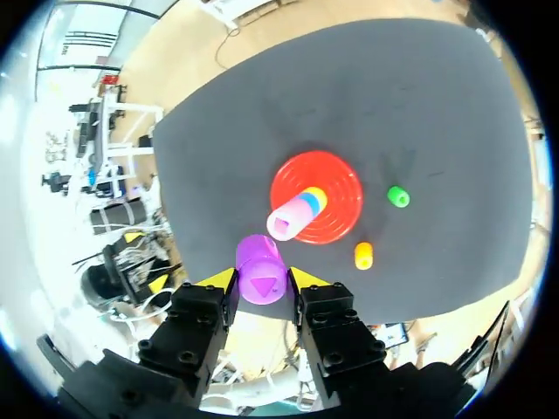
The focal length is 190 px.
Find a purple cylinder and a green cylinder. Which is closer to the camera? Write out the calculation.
Purple cylinder: at (258, 264), depth ≈ 10.4 cm
Green cylinder: at (398, 196), depth ≈ 22.6 cm
Compare the depths: 10.4 < 22.6
Closer to the camera: purple cylinder
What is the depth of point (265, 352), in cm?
160.1
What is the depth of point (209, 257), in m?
0.521
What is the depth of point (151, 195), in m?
1.782
